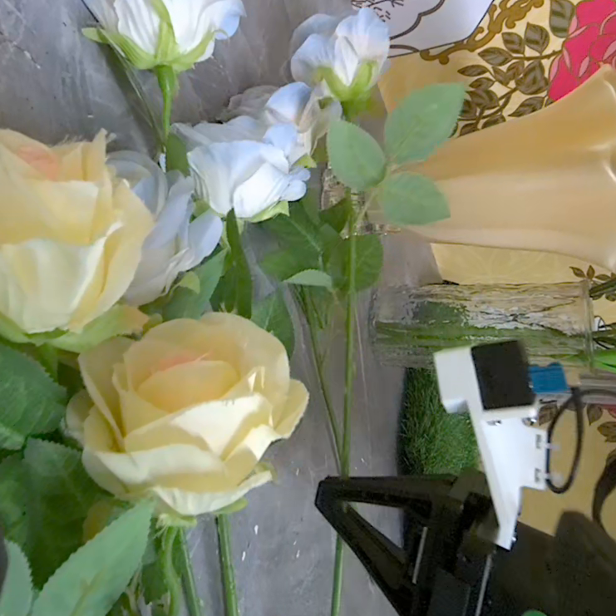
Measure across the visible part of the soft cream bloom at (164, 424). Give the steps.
Actual span ~ 7.3 cm
Opposite edges: (84, 459), (288, 370)
Span in the image = sqrt((288 - 84)**2 + (459 - 370)**2) = 223 px
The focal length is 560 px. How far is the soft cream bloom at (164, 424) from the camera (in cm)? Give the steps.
Depth = focal length * actual span / span in the image = 560 * 7.3 / 223 = 18.3 cm
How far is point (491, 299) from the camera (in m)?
0.523
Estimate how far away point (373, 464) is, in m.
0.543
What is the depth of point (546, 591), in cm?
25.9
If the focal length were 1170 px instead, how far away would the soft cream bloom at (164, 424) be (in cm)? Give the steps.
Depth = focal length * actual span / span in the image = 1170 * 7.3 / 223 = 38.3 cm
